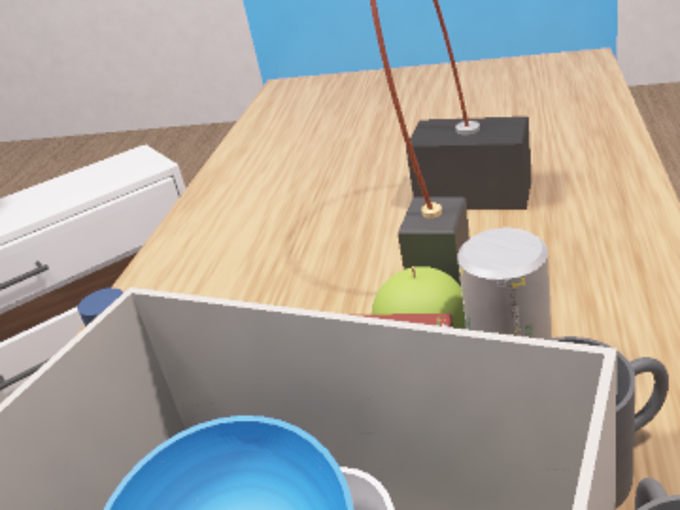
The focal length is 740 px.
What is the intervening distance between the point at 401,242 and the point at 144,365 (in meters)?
0.242

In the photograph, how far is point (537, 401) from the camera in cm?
38.6

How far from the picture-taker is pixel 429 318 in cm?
55.8

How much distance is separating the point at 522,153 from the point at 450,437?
16.55 inches

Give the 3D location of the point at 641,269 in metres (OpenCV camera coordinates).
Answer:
(0.287, 0.014, 0.676)

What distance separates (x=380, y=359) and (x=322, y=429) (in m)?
0.085

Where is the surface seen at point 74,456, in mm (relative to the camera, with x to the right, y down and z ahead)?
(-151, 116, 453)

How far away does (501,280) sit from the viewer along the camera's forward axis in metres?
0.507

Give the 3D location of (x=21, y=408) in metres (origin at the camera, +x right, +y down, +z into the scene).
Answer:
(-0.166, 0.081, 0.417)

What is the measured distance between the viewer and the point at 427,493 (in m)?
0.469

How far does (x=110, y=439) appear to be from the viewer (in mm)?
478

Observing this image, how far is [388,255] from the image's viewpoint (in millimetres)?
779

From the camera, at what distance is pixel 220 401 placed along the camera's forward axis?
50.6 centimetres

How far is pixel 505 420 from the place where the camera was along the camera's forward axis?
40.4 centimetres

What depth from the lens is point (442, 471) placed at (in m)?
0.451
